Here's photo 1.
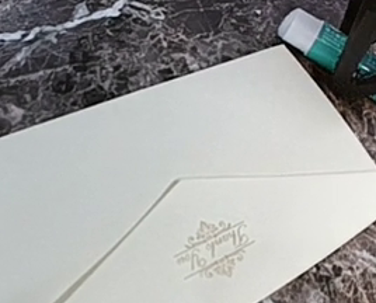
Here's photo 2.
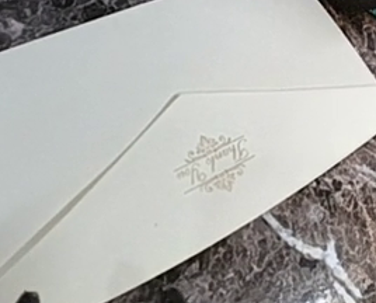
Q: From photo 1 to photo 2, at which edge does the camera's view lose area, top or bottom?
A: top
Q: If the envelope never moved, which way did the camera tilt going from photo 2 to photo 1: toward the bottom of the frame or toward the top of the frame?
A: toward the top of the frame
